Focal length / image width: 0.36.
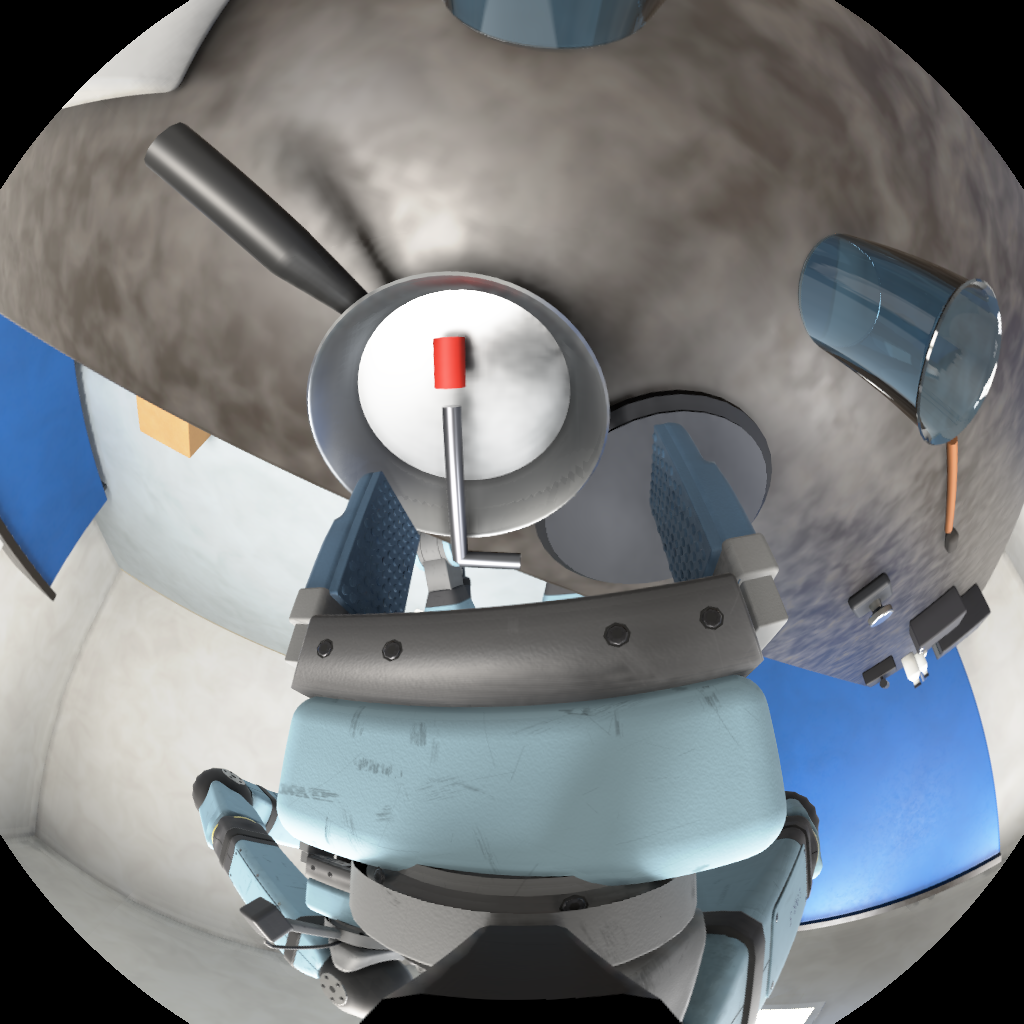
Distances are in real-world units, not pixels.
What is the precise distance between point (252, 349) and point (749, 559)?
25.7 cm

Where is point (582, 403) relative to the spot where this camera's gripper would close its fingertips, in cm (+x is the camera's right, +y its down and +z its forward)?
(3.2, -4.6, 4.7)

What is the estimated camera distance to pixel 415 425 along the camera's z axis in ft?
0.674

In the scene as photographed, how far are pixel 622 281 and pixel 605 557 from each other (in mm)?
198

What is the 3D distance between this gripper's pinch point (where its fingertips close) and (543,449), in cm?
9.2

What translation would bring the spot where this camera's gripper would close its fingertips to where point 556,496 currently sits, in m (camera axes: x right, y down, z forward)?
(0.021, 0.001, 0.070)

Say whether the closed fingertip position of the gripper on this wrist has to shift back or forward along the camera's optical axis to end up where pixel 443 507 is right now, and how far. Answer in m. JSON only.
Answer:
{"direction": "forward", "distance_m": 0.092}

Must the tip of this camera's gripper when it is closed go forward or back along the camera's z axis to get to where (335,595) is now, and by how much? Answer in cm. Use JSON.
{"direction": "back", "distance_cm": 4.1}

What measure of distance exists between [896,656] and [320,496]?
8.904ft

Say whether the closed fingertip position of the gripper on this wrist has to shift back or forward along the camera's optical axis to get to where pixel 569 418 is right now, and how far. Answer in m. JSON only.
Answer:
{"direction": "forward", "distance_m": 0.066}

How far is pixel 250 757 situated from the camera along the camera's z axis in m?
2.263

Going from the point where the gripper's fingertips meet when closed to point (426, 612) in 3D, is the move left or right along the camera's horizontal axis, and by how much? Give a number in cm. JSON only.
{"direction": "left", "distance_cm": 2.1}

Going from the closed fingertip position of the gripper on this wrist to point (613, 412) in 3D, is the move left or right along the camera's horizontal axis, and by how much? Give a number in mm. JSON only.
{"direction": "right", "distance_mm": 54}

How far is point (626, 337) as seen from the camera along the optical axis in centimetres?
17.0

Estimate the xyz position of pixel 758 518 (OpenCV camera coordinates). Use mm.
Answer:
(211, 6, 263)

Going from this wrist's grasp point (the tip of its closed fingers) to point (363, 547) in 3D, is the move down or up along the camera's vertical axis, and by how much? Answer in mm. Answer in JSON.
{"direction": "down", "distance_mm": 20}

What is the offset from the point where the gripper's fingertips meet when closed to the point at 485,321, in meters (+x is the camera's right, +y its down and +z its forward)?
(-0.017, -0.084, 0.031)

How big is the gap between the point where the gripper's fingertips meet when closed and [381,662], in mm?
82

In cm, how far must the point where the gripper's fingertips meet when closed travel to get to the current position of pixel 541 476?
8.5

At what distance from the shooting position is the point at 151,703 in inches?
74.38
